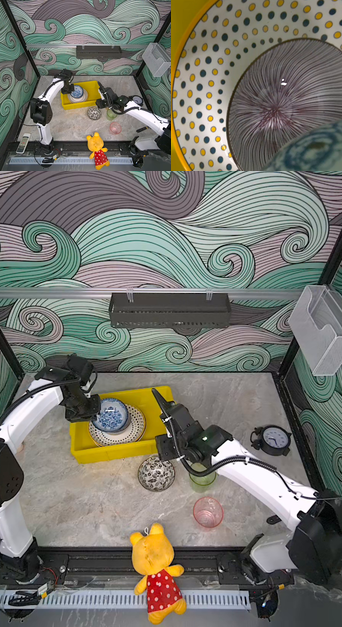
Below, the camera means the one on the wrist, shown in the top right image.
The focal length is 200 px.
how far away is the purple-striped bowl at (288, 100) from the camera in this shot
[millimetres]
192mm
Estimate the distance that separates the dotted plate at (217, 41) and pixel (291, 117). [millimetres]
95mm
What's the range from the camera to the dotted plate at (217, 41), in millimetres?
180mm
